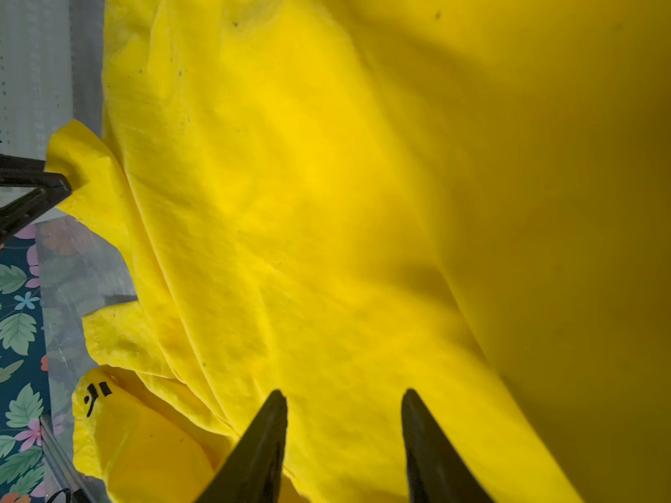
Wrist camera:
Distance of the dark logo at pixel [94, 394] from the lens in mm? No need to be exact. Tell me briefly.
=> Maybe 277 mm.
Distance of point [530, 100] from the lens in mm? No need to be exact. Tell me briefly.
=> Maybe 90 mm.
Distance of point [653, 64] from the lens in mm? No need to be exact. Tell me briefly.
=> Maybe 75 mm.
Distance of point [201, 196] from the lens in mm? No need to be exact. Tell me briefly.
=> Maybe 181 mm.
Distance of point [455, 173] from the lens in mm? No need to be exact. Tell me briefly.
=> Maybe 101 mm.
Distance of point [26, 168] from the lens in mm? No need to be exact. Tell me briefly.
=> Maybe 202 mm.
